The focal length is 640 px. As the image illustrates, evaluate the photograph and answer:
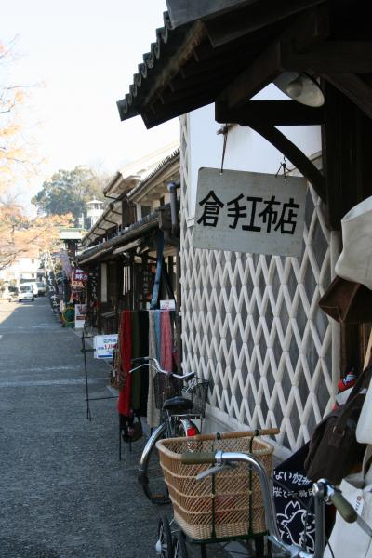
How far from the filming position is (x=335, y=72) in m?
3.06

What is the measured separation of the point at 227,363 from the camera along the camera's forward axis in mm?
6672

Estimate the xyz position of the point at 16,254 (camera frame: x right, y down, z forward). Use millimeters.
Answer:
(-11759, -1708, 44219)

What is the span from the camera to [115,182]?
19141 millimetres

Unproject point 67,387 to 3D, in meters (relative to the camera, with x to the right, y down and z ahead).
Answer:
(-2.56, 2.34, 13.80)

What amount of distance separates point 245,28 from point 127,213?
16281 millimetres

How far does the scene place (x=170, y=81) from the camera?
365cm

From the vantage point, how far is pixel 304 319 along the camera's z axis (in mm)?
5020

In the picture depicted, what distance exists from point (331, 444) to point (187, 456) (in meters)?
0.73

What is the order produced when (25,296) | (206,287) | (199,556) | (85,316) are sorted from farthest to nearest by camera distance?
1. (25,296)
2. (85,316)
3. (206,287)
4. (199,556)

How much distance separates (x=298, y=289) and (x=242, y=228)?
794 millimetres

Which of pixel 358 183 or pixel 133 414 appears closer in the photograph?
pixel 358 183

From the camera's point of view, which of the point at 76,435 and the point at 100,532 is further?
the point at 76,435

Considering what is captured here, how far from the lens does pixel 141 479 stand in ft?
20.5

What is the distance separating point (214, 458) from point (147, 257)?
33.7ft

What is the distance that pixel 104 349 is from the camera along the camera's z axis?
31.3ft

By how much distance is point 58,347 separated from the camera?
2255 centimetres

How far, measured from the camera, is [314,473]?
3180 millimetres

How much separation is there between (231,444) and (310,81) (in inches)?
93.4

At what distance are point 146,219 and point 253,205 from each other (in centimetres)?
585

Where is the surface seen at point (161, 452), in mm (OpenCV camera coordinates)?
(-149, 1051, 3867)

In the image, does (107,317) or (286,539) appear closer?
(286,539)

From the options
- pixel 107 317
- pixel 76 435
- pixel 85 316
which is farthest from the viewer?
pixel 85 316
